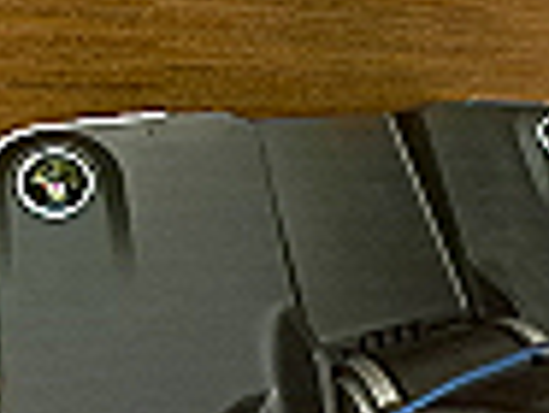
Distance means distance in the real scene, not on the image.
How far is pixel x=20, y=2 from pixel x=8, y=8? Answer in a sentence.
The straight-line distance between pixel x=20, y=2 and pixel x=8, y=8 is 0.7 in.
need distance pixel x=304, y=362 to pixel x=357, y=250
Answer in a sentence.
The distance of pixel x=304, y=362 from pixel x=357, y=250 is about 5.3 in.
How far is pixel x=327, y=233 to pixel x=209, y=380? Answer in a sentence.
From pixel x=327, y=233 to pixel x=209, y=380 it is 7.1 in.
